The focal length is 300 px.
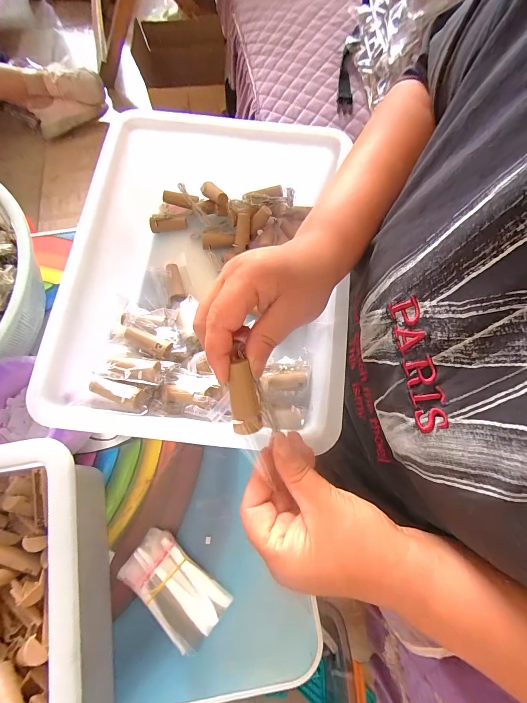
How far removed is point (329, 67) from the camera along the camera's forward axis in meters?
0.624

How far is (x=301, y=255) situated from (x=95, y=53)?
6.195 ft

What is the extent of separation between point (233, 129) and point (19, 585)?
19.97 inches

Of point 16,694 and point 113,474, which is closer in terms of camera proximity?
point 16,694

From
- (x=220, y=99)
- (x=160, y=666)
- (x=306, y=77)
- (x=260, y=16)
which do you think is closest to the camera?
(x=160, y=666)

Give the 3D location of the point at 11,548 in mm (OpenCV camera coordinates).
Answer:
(-225, 177, 273)

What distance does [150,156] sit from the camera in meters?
0.410

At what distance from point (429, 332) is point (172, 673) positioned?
0.421 m

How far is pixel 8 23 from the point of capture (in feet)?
4.663

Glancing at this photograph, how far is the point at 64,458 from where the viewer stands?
26.9cm

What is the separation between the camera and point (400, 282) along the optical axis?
20.2 cm

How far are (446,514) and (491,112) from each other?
24.6cm

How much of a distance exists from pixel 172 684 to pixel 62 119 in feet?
5.060

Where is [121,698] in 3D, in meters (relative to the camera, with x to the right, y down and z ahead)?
(-0.145, 0.356, 0.312)

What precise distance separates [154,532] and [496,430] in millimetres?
352

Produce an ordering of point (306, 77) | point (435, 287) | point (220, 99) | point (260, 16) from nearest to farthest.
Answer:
1. point (435, 287)
2. point (306, 77)
3. point (260, 16)
4. point (220, 99)

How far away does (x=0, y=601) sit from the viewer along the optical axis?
0.264 metres

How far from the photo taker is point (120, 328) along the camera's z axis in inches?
14.00

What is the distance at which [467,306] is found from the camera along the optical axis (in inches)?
6.68

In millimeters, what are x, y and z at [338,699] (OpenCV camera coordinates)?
(149, 697, 610)

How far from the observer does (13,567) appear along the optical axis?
26.6 cm

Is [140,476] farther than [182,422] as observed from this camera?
Yes

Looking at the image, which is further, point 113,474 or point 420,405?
point 113,474
